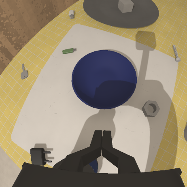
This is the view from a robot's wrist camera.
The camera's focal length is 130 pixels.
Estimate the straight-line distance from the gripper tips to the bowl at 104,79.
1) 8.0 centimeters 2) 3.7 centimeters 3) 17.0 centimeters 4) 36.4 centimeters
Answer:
3
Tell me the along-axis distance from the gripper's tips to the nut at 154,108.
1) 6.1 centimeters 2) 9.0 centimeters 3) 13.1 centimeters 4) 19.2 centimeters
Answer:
3
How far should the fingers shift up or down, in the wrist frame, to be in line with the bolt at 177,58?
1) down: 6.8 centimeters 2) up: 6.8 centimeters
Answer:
2
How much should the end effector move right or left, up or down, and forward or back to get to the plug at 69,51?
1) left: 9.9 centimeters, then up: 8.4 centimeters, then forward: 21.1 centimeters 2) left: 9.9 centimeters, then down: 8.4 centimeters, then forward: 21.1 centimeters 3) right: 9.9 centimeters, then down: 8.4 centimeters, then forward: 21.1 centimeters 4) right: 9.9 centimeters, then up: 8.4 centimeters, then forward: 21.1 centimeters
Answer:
1
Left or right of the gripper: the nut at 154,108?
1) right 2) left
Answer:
1
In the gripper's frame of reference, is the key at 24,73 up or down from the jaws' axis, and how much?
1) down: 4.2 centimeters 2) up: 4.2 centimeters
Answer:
2
